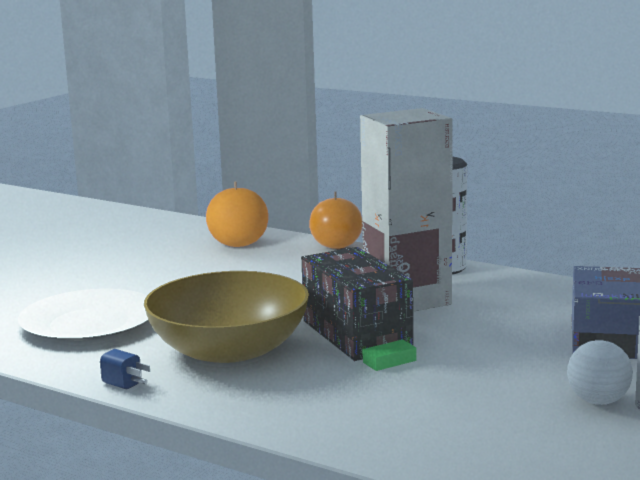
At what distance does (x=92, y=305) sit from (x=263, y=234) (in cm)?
32.6

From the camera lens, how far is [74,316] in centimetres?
129.0

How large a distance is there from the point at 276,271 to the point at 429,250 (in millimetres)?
234

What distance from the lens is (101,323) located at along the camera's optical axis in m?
1.267

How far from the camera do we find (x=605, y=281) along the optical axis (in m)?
1.175

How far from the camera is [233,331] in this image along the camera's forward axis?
1107mm

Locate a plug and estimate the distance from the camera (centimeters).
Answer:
[122,369], 110.1 centimeters

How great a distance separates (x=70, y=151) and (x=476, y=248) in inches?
89.56

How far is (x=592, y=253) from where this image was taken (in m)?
3.686

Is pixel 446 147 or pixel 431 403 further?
pixel 446 147

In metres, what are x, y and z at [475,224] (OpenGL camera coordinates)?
(0.531, 0.053, -4.024)

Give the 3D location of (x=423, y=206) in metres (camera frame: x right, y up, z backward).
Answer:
(0.110, 0.036, -1.253)

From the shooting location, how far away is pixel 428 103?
6132 mm

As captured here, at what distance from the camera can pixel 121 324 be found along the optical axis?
1263 mm

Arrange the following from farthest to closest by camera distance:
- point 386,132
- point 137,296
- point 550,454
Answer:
point 137,296, point 386,132, point 550,454

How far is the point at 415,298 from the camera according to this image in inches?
50.36

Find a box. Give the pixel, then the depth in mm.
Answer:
(410, 198), 1244 mm

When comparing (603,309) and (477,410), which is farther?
(603,309)

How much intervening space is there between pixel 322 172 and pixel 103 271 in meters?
3.367
